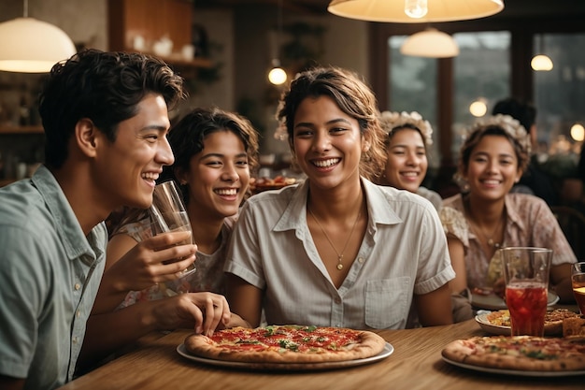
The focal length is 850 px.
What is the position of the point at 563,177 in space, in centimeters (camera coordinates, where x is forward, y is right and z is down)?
(750, 240, -16)

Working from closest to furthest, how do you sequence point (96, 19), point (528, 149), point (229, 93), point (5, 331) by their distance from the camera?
1. point (5, 331)
2. point (528, 149)
3. point (96, 19)
4. point (229, 93)

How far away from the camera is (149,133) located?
205 cm

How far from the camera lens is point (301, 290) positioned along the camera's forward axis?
2664mm

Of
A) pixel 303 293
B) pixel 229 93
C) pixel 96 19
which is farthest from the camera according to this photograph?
pixel 229 93

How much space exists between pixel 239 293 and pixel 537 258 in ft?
3.41

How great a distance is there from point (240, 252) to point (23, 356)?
1039mm

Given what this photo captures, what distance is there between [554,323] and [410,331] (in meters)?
0.37

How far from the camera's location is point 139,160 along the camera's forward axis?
202cm

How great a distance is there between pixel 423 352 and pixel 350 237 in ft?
2.54

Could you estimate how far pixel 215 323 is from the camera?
214 centimetres

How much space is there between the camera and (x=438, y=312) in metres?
2.71

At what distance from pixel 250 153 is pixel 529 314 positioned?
1.39 metres

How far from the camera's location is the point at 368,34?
10672mm

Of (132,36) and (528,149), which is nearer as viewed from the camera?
(528,149)

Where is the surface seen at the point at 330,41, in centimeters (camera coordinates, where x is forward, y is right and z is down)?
(1062, 47, -192)

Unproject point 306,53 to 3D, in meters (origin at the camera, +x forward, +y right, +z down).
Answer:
(10.51, 0.18, -1.75)

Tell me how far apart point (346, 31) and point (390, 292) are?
8276 millimetres

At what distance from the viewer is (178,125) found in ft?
9.96

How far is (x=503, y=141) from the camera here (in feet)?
13.0

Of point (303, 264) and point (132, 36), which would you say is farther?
point (132, 36)

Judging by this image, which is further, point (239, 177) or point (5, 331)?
point (239, 177)

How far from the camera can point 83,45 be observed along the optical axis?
24.0 ft
